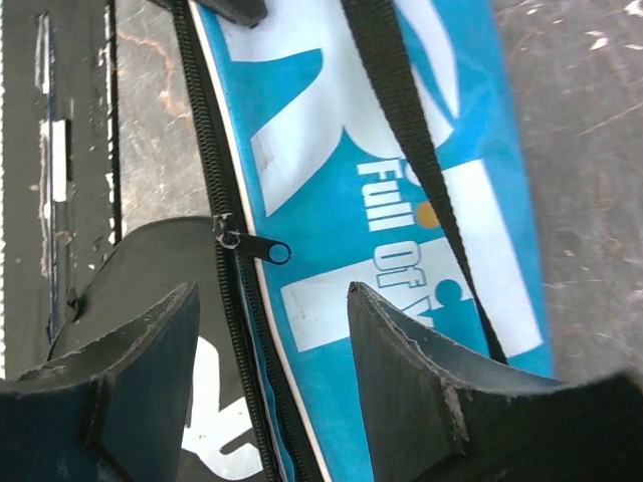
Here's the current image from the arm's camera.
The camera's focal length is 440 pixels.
The horizontal offset in the image from the tool tip to the blue cover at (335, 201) is 1.0 inches right.
The horizontal offset in the image from the tool tip to the black strap is 1.7 inches right.
The axial distance from the jaws to the blue cover is 1.7 inches.
